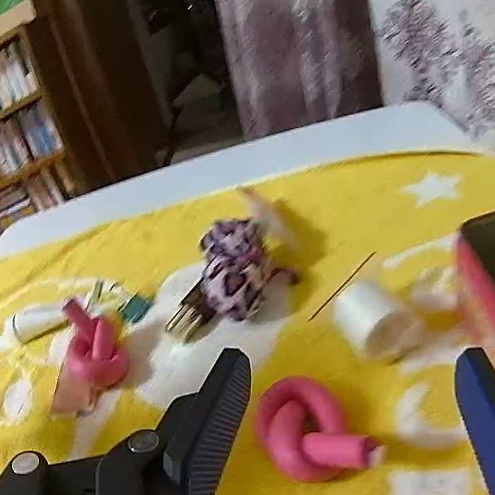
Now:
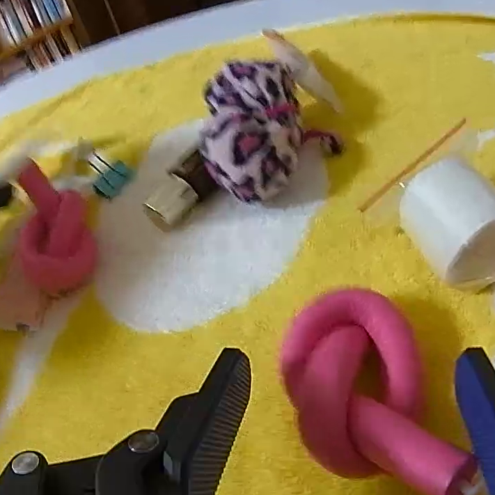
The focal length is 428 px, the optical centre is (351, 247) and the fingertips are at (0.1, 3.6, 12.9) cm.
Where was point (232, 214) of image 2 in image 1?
[226, 331]
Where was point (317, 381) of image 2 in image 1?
[278, 433]
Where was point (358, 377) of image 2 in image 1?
[303, 429]
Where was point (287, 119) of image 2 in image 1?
[260, 261]
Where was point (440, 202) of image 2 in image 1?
[356, 307]
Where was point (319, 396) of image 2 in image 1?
[279, 442]
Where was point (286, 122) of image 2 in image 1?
[260, 264]
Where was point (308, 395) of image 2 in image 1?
[272, 442]
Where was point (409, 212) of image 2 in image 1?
[339, 317]
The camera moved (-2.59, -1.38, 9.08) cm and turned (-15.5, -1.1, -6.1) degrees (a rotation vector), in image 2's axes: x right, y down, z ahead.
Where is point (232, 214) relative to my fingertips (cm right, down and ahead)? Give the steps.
In image 1: (226, 331)
Lens distortion: too large to triangulate
Estimated depth: about 20.4 cm
Right of the camera = (x - centre x) * depth / focal length = (232 - 351) * 20.4 / 428 = -5.7 cm
Down from the camera = (y - centre y) * depth / focal length = (214 - 247) * 20.4 / 428 = -1.6 cm
Offset = (right, down, depth) - fingertips = (-5.7, -1.6, 20.4) - (0.1, 3.6, 12.9) = (-5.8, -5.2, 7.5) cm
If I closed now, would that point be between the fingertips? no
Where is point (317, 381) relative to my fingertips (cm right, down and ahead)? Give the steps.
In image 1: (278, 433)
Lens distortion: too large to triangulate
Estimated depth: about 12.4 cm
Right of the camera = (x - centre x) * depth / focal length = (317 - 351) * 12.4 / 428 = -1.0 cm
Down from the camera = (y - centre y) * depth / focal length = (381 - 247) * 12.4 / 428 = 3.9 cm
Offset = (right, down, depth) - fingertips = (-1.0, 3.9, 12.4) - (0.1, 3.6, 12.9) = (-1.1, 0.3, -0.5) cm
If I closed now, would that point be between the fingertips? yes
